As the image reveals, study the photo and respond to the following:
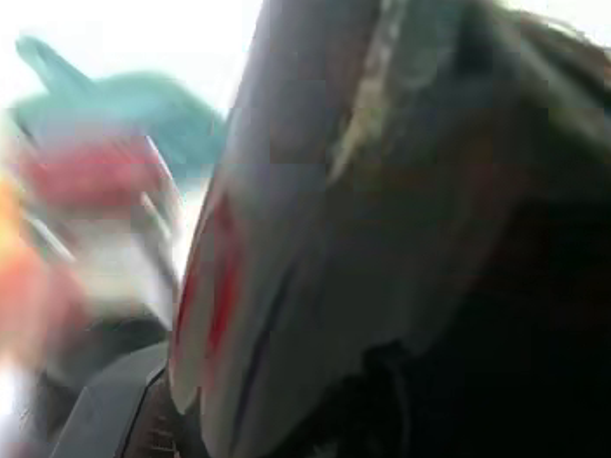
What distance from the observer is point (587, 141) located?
5.3cm

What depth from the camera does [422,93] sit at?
55mm

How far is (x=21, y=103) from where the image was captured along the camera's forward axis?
1.634ft

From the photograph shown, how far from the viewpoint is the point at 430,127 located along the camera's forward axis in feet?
0.181

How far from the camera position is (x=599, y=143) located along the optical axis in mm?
53

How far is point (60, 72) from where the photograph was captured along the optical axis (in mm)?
532

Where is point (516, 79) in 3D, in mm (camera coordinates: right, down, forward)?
(16, -11, 53)

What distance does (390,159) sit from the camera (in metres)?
0.057

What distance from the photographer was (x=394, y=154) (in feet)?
0.185

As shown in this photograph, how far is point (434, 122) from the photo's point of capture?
55 millimetres
